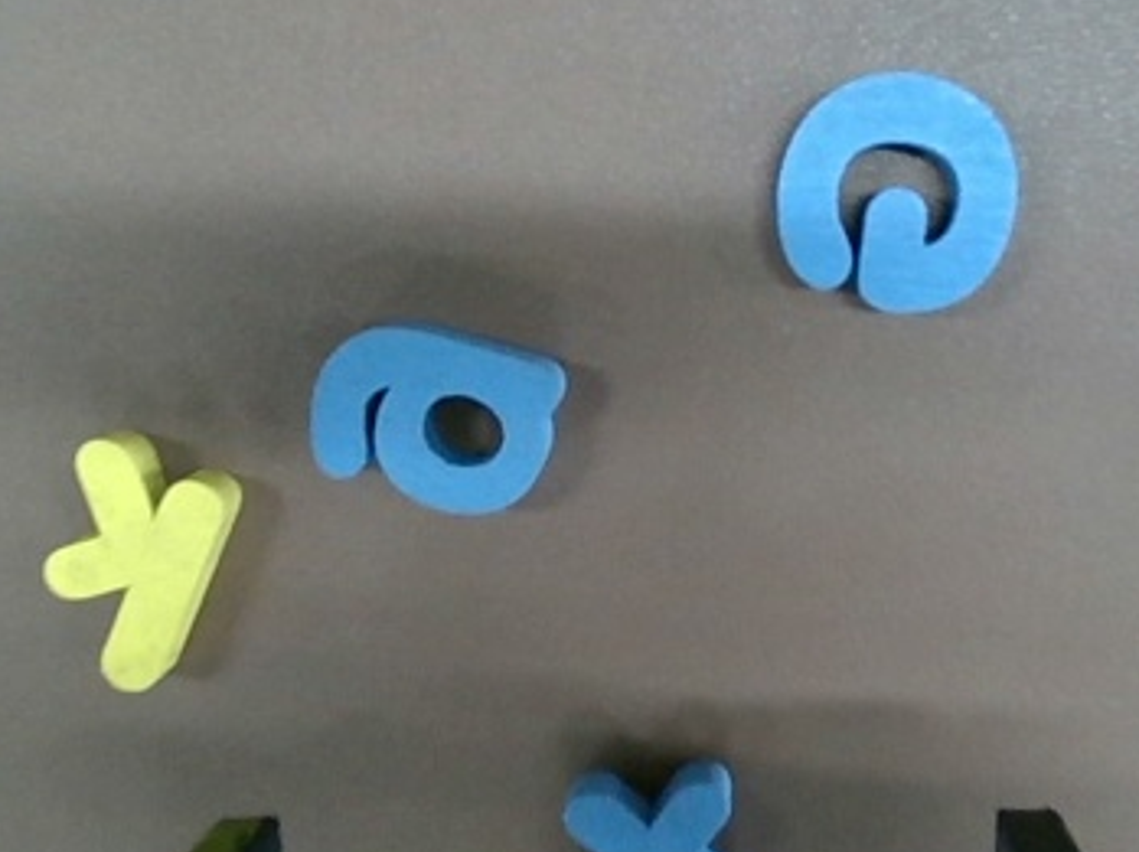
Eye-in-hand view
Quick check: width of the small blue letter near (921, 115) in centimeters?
3.1

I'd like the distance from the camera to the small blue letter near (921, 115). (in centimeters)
16.5

